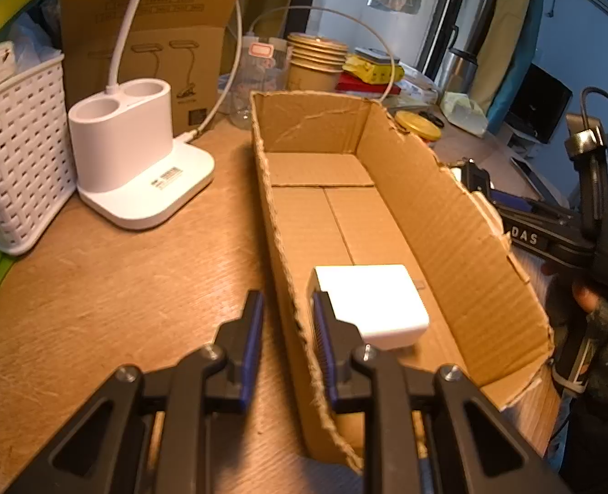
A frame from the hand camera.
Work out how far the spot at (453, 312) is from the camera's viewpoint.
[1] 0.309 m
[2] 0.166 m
[2] 0.166 m
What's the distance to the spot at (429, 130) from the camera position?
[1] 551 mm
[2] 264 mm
[2] 264 mm
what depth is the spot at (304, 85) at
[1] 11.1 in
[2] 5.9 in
[1] 11.1 in
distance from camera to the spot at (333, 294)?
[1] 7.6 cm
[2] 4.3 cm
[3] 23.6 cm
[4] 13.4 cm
[4] 13.4 cm
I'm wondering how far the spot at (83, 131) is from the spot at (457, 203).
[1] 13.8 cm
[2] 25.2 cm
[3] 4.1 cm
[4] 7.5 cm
[2] 25.2 cm
